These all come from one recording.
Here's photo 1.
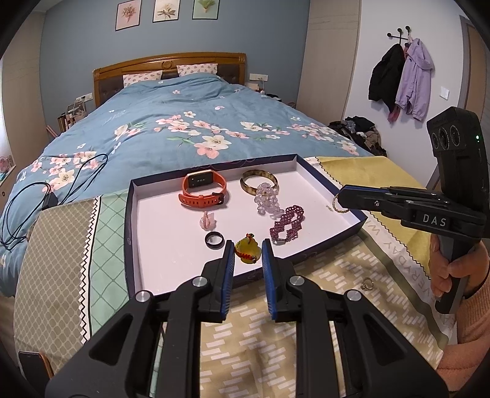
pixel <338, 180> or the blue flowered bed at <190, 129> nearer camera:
Pixel <338, 180>.
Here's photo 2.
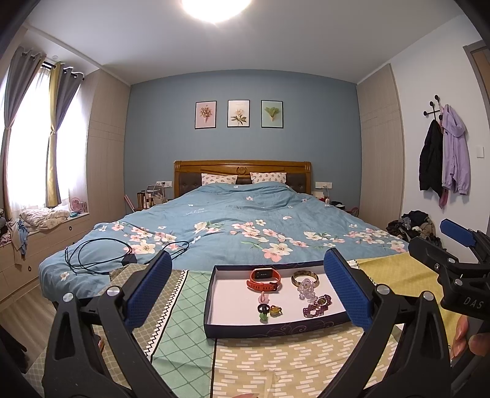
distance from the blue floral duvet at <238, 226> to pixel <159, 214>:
26 in.
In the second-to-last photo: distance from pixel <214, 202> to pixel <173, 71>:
80 in.
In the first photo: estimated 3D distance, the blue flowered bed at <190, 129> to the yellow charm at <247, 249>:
24 in.
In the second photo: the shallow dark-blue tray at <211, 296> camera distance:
12 in.
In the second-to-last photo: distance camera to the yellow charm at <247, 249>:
5 in.
